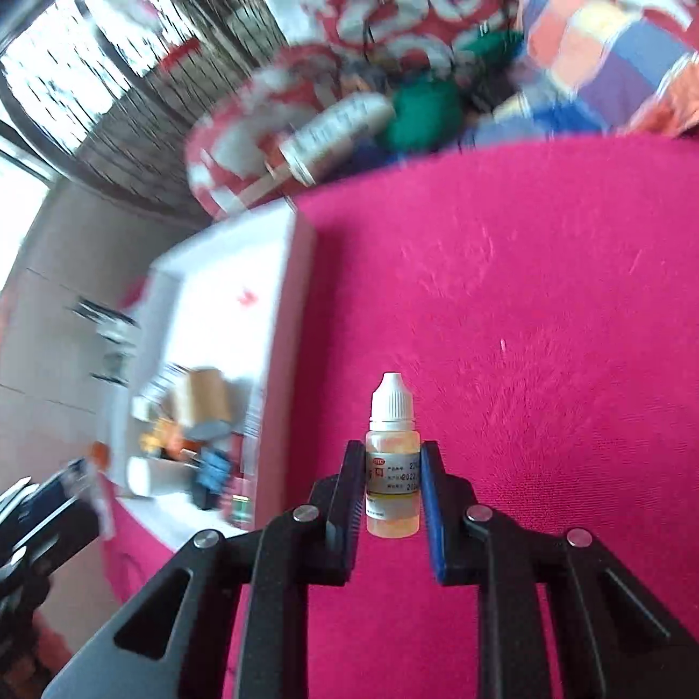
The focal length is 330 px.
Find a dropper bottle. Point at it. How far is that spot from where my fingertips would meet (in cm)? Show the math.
Where the fingertips would meet: at (393, 452), depth: about 12.9 cm
Dropper bottle: at (393, 498), depth: about 11.0 cm
Forward = object depth - fingertip depth = 11.0 - 12.9 = -1.9 cm
Right of the fingertips: about 0.0 cm
Down from the fingertips: about 1.2 cm
Distance = sqrt(forward^2 + right^2 + down^2) = sqrt((-1.9)^2 + 0.0^2 + 1.2^2) = 2.2 cm
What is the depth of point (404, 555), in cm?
17.1
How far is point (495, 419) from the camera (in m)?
0.169
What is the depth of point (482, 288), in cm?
18.9
